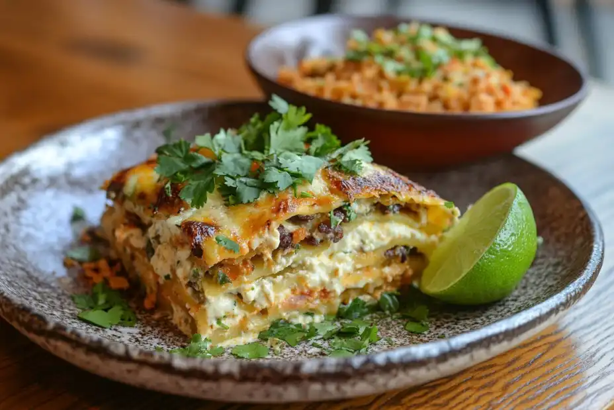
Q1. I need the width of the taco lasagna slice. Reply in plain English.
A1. The span of the taco lasagna slice from edge to edge is 8.2 centimetres.

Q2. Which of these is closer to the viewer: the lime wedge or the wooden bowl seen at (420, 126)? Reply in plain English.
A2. Between the lime wedge and the wooden bowl seen at (420, 126), the one closer to the camera is the lime wedge.

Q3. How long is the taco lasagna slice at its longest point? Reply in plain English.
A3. The span of the taco lasagna slice along its longest direction is 13.2 centimetres.

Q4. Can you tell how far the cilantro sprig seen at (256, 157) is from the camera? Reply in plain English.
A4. The distance between the lens and the cilantro sprig seen at (256, 157) is 39.6 centimetres.

